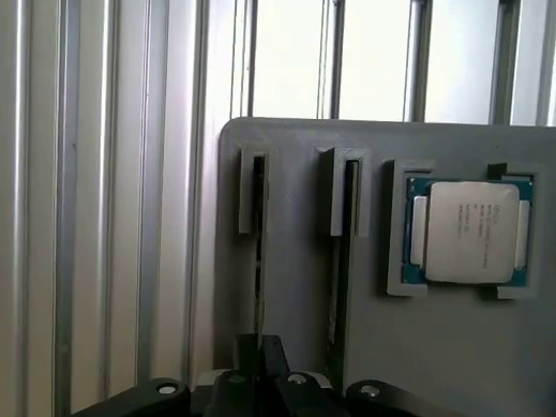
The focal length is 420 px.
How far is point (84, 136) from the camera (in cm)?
19.5
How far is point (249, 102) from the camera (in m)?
0.194
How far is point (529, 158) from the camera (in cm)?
18.6
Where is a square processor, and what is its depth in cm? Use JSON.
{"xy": [466, 226], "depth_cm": 17.4}
